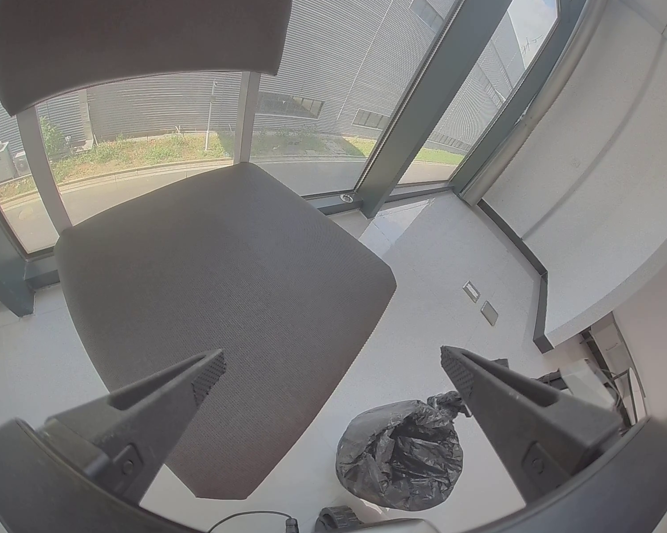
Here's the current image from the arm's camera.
Does point column 508, row 155 appear closer to the camera than point column 343, row 157 in this picture? Answer: no
Q: distance between point column 343, row 157 and point column 293, row 264? In mm, please. Answer: 802 mm
how far away is point column 454, row 253 from point column 314, row 370
In mm, please. Answer: 1433 mm
If I drew a straight line from point column 357, row 252 to point column 508, row 155, how long would it be? In mm, please. Answer: 2196 mm
How far back from the lens is point column 259, row 242? In mm, please. Answer: 307 mm
How much distance separates the camera from point column 454, row 253? In mm, please. Answer: 1405 mm
